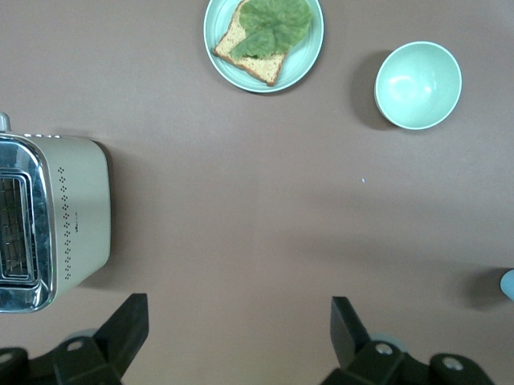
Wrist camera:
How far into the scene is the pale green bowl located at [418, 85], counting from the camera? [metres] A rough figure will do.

0.53 m, roughly.

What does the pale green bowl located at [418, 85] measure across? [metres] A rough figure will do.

Close to 0.14 m.

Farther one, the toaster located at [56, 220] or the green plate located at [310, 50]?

The green plate, it's more distant.

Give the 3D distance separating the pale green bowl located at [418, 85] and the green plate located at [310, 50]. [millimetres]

That's roughly 194 mm.

